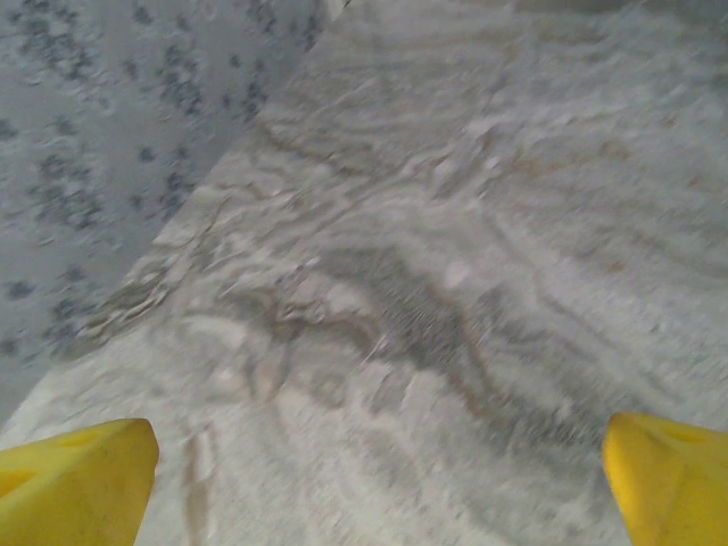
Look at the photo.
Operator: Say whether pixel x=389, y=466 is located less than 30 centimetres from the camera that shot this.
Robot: yes
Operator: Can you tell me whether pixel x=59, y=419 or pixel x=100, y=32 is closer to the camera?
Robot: pixel x=59, y=419
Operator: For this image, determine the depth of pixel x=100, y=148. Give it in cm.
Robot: about 27.5 centimetres
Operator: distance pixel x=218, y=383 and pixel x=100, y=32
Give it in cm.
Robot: about 22.2 centimetres
